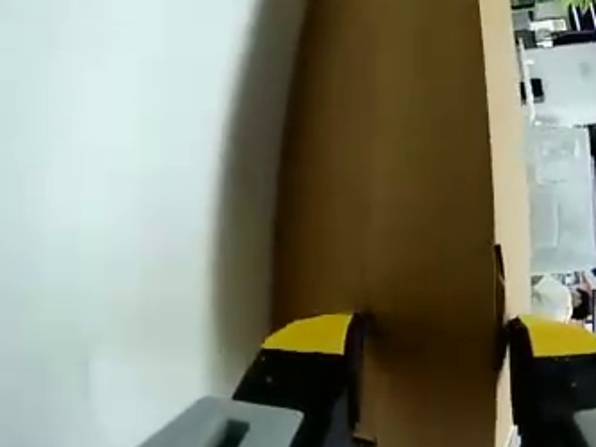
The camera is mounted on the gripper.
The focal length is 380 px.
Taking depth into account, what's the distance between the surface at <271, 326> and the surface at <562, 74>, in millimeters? 5257 millimeters
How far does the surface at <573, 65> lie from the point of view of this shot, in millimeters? 3599 millimeters
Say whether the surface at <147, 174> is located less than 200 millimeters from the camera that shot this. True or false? true
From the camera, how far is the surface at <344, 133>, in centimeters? 14.1 centimeters
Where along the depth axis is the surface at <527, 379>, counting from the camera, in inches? 2.8 inches
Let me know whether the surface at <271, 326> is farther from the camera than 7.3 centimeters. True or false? true
